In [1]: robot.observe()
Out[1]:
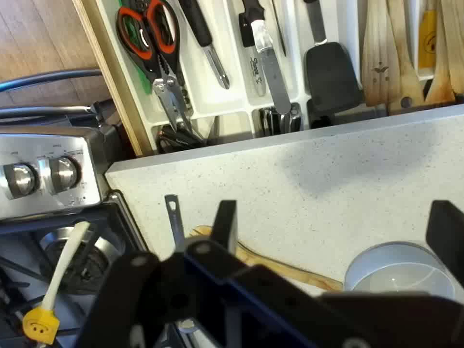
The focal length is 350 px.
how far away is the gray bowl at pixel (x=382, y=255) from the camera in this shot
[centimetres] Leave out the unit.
56.0
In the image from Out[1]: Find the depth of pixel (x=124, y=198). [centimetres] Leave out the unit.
59.3
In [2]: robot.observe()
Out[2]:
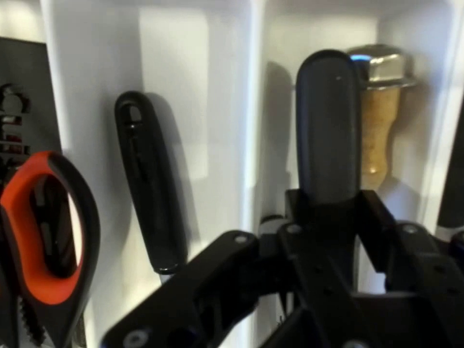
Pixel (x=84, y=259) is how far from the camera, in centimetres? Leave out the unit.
18.3
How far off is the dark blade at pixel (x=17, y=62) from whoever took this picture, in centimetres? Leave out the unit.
20.3
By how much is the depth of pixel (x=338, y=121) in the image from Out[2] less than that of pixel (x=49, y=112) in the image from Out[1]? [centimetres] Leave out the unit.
54.5
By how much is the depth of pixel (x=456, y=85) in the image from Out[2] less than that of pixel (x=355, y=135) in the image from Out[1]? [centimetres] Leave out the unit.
33.8
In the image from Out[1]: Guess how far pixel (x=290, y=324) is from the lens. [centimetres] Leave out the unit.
7.6
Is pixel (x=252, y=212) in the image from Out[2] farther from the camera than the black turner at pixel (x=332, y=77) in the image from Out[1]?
Nope
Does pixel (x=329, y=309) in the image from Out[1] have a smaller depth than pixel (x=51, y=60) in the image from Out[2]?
Yep
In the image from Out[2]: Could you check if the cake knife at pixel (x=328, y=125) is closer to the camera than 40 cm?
Yep
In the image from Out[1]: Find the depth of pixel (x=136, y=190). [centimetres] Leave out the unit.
58.2
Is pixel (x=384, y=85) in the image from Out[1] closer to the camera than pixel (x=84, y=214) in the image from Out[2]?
Nope
